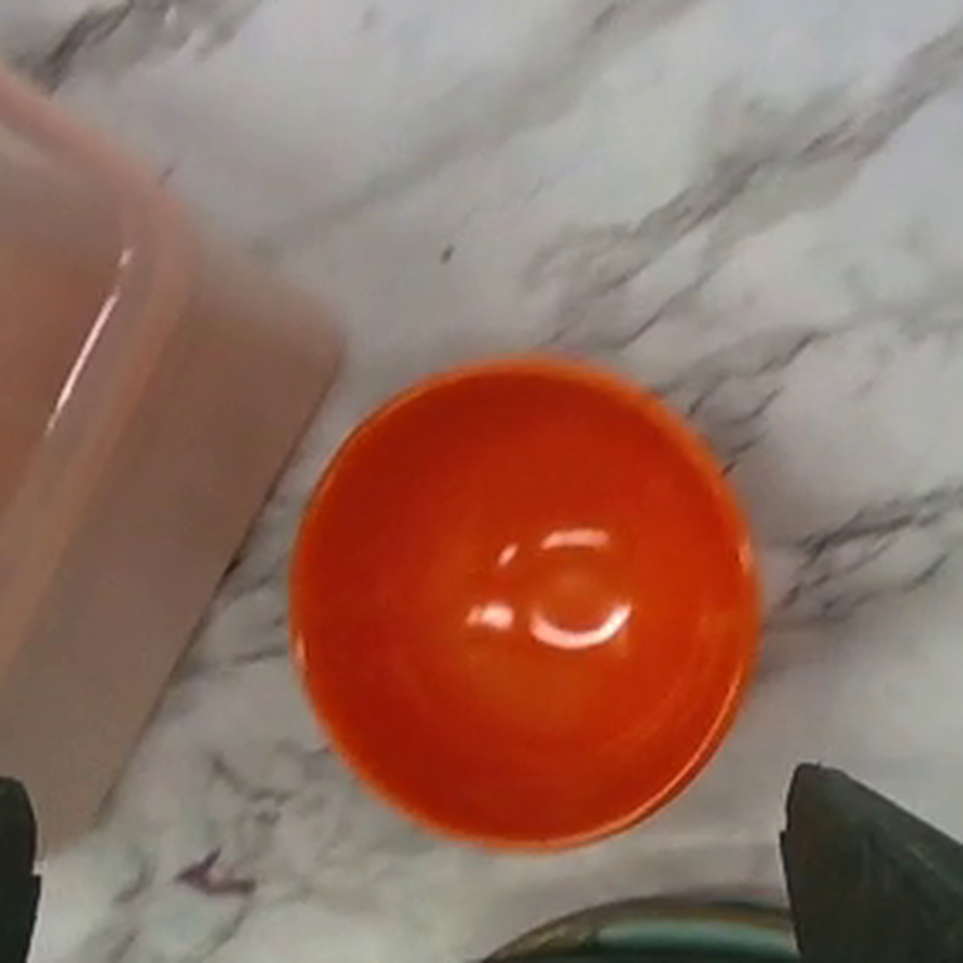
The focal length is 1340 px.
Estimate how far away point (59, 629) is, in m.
0.30
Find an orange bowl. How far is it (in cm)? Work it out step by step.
Location: (523, 557)
Endpoints: (525, 361), (525, 846)
Size in the image = 846 - 361 = 485 px
Real size ≈ 10.9 cm
Distance from the camera = focal length · real size / size in the image = 1340 · 10.9 / 485 = 30.1 cm
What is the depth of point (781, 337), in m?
0.33
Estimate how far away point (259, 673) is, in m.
0.39
